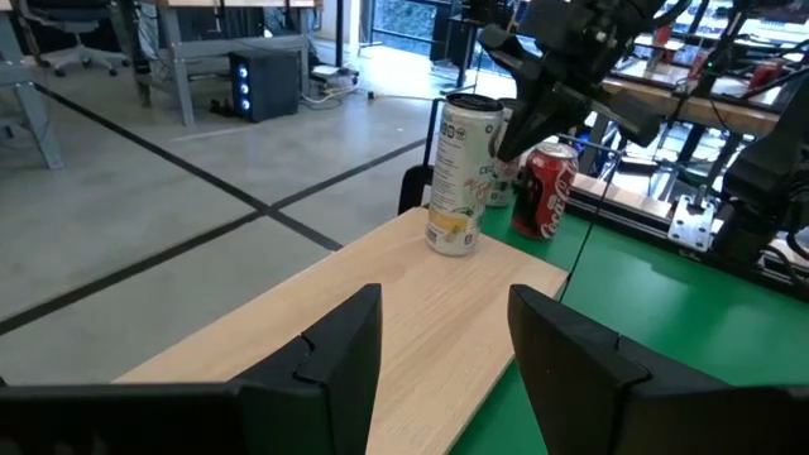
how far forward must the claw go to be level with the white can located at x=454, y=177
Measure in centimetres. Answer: That'd be 31.1 centimeters.
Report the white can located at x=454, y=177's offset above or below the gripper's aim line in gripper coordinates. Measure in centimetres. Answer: Go 3.4 centimeters down.
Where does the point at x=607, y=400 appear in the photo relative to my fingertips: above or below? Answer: In the photo, the point at x=607, y=400 is below the fingertips.
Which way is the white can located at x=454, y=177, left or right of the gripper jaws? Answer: Looks like right.
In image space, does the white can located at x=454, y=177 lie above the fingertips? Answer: Yes.
